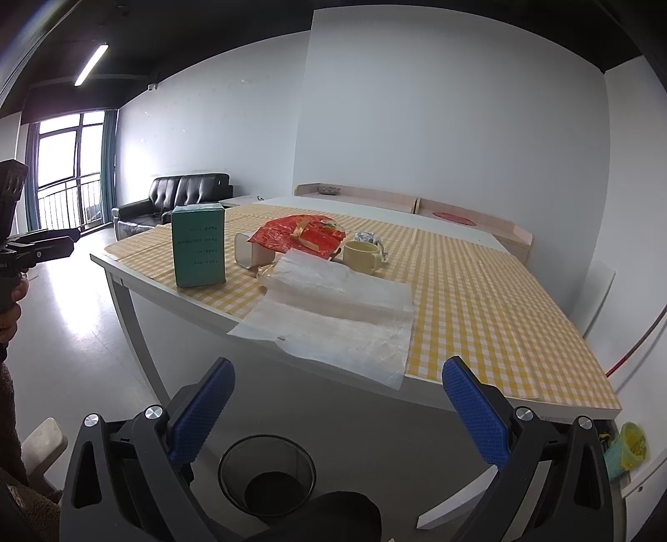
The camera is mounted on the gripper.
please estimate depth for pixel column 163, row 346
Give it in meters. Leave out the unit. 1.20
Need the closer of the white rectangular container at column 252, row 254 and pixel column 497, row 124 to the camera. white rectangular container at column 252, row 254
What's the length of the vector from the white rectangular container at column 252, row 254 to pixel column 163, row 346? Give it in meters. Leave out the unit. 1.20
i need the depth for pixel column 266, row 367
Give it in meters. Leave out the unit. 1.23
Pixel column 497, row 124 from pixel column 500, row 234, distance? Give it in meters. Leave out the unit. 0.93
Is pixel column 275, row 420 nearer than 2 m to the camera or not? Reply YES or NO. YES
